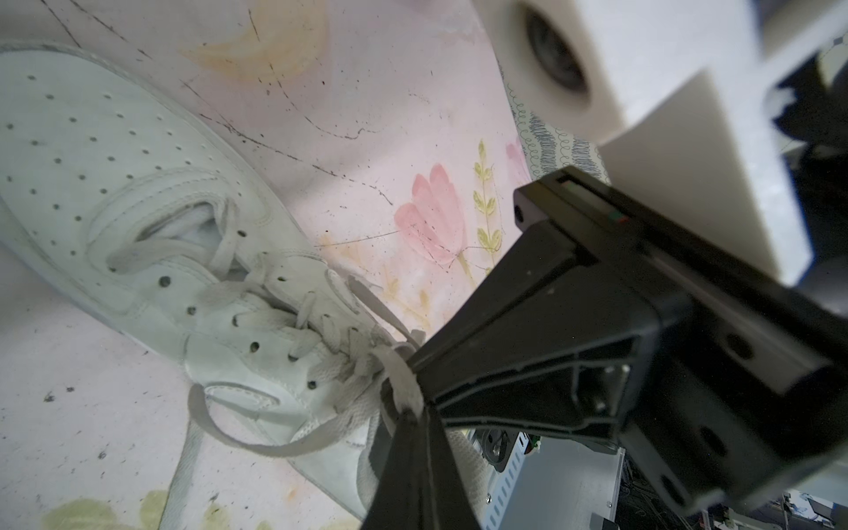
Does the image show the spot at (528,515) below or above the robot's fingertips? Below.
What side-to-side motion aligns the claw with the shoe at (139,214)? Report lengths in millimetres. Left: 101 millimetres.
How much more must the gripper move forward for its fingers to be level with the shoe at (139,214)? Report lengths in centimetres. Around 4.1 centimetres.
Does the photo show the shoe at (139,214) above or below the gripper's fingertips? Above.
